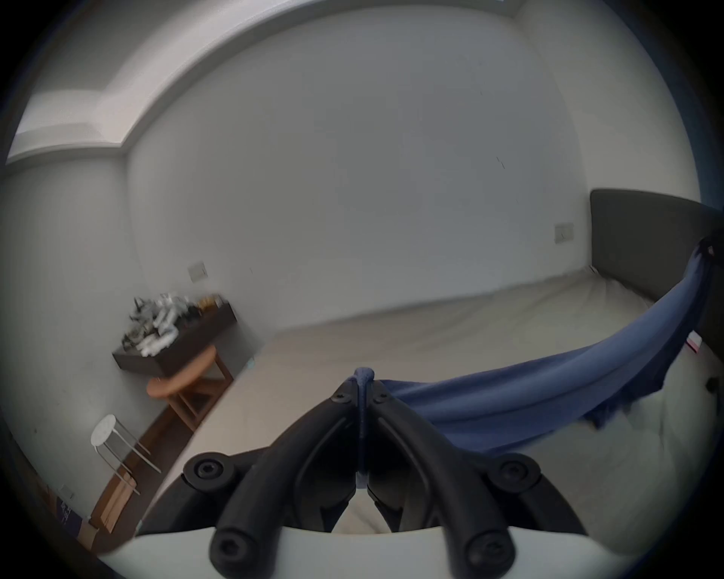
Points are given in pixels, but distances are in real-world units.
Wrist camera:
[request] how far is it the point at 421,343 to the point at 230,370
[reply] about 144 cm
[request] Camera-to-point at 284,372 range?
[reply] about 78 cm
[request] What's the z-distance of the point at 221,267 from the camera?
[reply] about 109 cm
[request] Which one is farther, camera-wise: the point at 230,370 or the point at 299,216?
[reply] the point at 230,370
